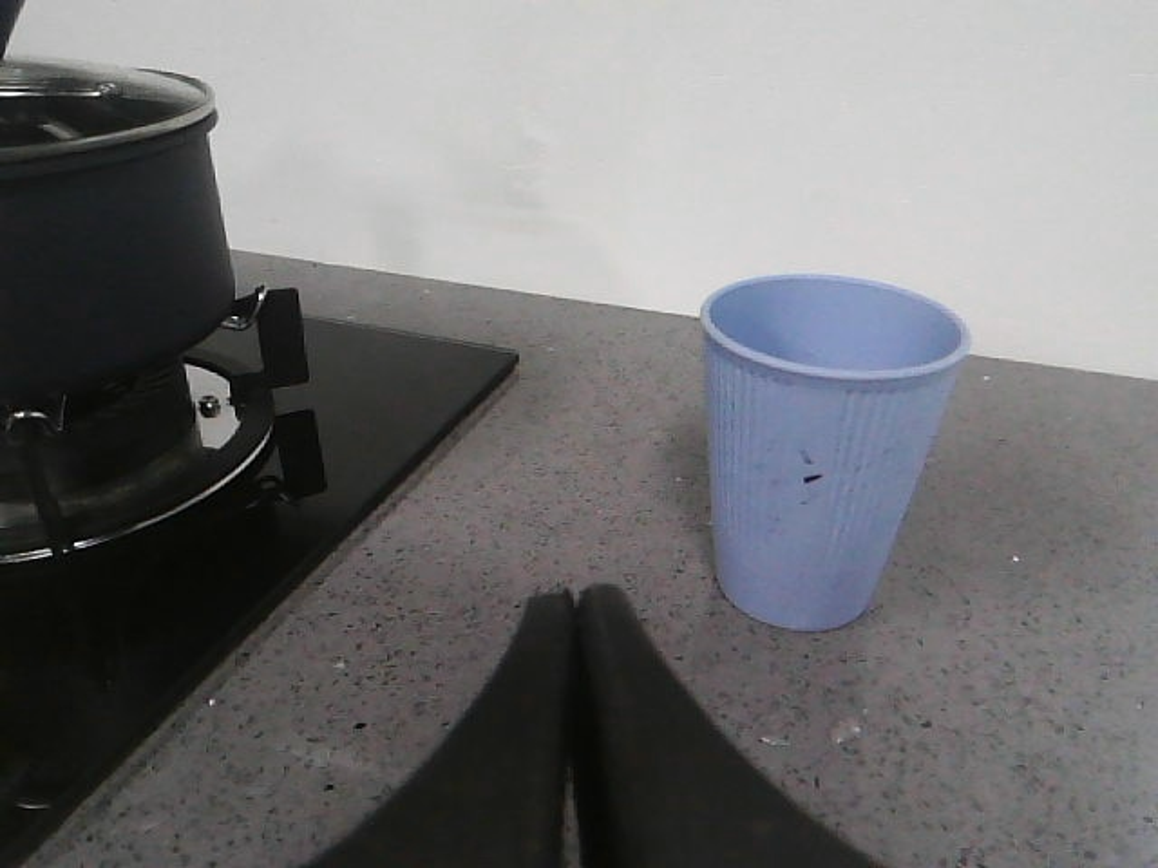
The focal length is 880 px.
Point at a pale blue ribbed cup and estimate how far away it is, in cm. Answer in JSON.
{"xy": [798, 550], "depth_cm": 28.7}
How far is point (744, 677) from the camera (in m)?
0.291
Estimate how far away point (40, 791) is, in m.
0.245
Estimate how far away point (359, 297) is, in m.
0.582
